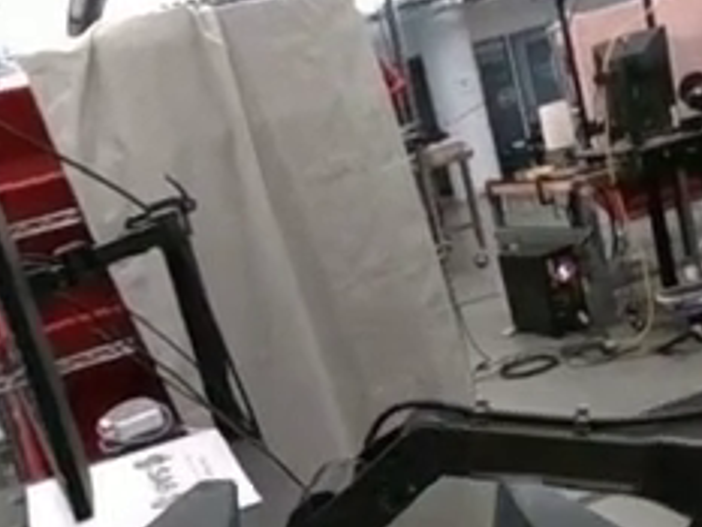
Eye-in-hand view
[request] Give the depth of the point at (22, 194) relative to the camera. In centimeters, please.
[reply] 237 centimeters
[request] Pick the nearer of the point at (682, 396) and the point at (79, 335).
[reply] the point at (79, 335)
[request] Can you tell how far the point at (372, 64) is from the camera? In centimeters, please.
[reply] 264 centimeters
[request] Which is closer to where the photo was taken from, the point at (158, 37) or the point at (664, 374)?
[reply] the point at (158, 37)
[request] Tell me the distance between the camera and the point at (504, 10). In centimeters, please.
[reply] 604 centimeters
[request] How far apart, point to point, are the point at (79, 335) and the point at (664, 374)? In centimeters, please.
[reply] 320 centimeters
